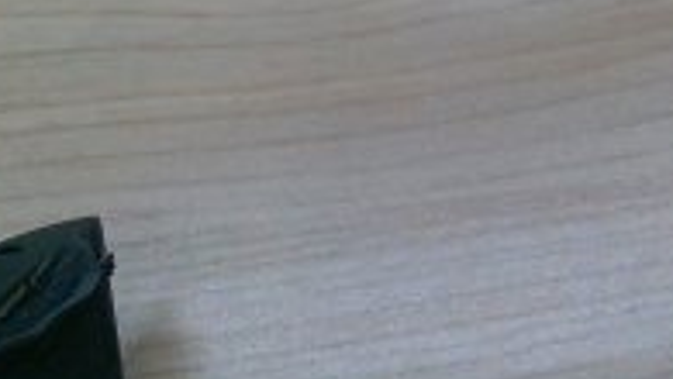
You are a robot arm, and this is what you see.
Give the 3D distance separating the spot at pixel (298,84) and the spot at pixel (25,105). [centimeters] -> roughly 4.4 cm
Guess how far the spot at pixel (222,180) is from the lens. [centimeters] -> roughly 11.7 cm
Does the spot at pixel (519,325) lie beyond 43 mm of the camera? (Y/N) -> Y
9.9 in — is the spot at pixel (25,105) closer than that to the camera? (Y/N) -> Y
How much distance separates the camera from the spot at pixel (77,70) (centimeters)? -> roughly 12.9 cm
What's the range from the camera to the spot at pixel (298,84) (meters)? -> roughly 0.124 m
